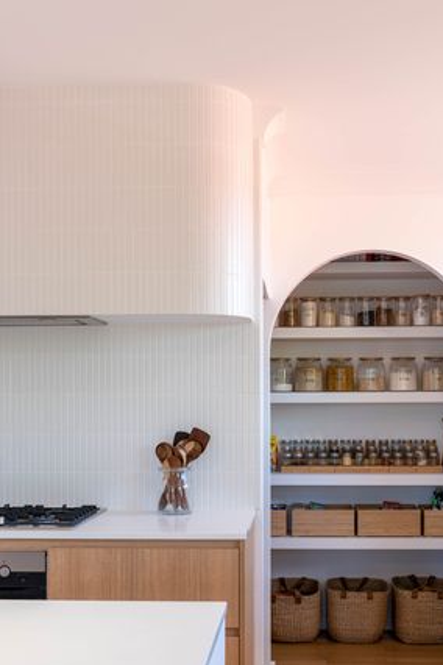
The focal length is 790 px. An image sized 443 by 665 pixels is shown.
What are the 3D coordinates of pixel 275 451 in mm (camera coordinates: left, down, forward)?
(-315, 698, 4587)

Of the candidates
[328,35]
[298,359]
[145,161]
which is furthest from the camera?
[298,359]

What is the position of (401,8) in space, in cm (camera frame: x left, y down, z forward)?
(-53, -95, 242)

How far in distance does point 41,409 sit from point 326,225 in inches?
66.7

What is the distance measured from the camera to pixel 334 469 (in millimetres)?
4432

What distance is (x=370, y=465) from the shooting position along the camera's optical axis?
14.9 ft

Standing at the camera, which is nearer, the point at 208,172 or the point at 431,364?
the point at 208,172

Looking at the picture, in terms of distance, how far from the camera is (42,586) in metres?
2.72

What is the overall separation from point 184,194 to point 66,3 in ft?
2.63

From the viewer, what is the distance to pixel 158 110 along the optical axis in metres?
3.06

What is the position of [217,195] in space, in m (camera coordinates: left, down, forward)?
(0.01, -0.51, 3.05)

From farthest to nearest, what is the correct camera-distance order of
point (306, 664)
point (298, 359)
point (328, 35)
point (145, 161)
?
point (298, 359) → point (306, 664) → point (145, 161) → point (328, 35)

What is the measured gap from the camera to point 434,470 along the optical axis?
444 cm

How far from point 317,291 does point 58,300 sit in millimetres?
2312

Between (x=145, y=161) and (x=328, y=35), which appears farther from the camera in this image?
(x=145, y=161)

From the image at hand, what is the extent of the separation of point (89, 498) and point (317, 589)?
6.16 feet

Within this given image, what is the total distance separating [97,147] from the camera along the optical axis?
3.07 m

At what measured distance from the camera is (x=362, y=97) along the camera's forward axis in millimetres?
3066

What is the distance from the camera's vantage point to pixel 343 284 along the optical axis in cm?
498

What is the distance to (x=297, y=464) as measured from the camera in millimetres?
4629

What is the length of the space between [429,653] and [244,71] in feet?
10.4

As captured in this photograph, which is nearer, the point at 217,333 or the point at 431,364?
the point at 217,333

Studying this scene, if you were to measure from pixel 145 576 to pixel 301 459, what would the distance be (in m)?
2.11
